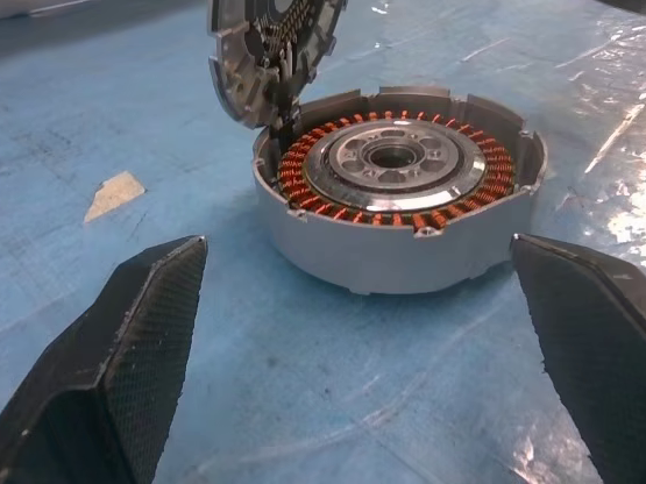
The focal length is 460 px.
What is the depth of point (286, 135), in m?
0.174
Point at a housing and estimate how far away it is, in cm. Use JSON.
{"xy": [400, 199], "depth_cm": 13.8}
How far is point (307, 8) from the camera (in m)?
0.166
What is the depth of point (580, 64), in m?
0.287
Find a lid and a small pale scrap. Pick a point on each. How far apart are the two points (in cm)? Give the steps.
Lid: pixel (277, 19), depth: about 15.0 cm
Small pale scrap: pixel (115, 192), depth: about 20.3 cm
Difference in the image plane: about 9.3 cm
Depth difference = 20.3 - 15.0 = 5.3 cm
Straight-line distance = sqrt(difference in the image plane^2 + depth difference^2) = sqrt(9.3^2 + 5.3^2) = 10.7 cm
